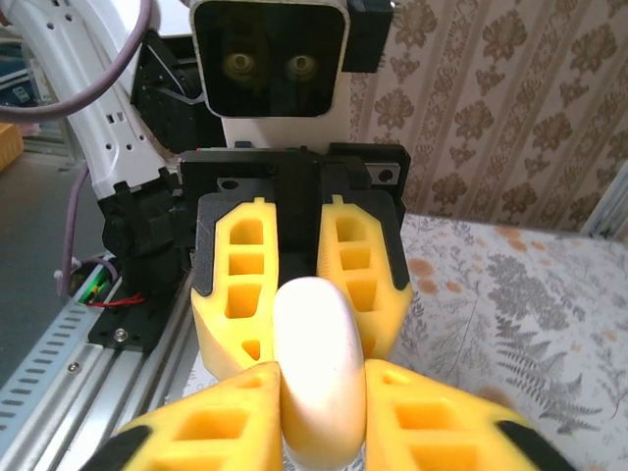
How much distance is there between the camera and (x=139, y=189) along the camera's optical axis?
0.377 m

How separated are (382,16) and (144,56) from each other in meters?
0.188

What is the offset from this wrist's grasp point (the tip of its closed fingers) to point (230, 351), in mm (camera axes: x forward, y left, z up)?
(10, 25, 4)

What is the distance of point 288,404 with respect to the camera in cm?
8.2

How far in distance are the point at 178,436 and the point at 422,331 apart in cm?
44.7

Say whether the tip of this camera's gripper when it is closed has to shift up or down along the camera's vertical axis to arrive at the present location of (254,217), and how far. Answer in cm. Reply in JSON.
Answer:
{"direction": "up", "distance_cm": 4.1}

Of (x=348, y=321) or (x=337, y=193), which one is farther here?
(x=337, y=193)

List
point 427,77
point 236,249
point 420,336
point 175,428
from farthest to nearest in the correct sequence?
1. point 427,77
2. point 420,336
3. point 236,249
4. point 175,428

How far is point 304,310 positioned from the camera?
94 millimetres

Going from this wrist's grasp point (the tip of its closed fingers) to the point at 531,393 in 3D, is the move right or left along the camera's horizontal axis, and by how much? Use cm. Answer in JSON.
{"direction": "right", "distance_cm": 23.4}

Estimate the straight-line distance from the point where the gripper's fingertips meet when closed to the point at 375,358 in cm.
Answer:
2.2

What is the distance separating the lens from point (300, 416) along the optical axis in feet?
0.264

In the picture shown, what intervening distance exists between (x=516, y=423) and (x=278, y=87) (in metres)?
0.107

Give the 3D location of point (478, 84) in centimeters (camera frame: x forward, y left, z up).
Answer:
(63.1, -26.8, 25.0)

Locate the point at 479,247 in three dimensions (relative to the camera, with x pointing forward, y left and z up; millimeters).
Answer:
(631, -268, -21)

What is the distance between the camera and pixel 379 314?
11.4 centimetres

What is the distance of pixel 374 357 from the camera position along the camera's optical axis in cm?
10.8

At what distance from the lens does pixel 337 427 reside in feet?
0.262

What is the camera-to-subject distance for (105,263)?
1.642 feet

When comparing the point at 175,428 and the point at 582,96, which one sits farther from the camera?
the point at 582,96

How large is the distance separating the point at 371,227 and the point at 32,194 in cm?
66.3

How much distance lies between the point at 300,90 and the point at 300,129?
0.034 meters

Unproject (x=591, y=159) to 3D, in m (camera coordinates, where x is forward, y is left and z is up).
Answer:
(0.698, -0.506, 0.140)

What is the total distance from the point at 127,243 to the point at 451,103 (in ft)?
1.809

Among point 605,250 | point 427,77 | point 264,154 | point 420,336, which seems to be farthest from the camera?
point 605,250

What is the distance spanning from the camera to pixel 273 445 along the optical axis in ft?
0.213

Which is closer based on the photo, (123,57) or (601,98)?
(123,57)
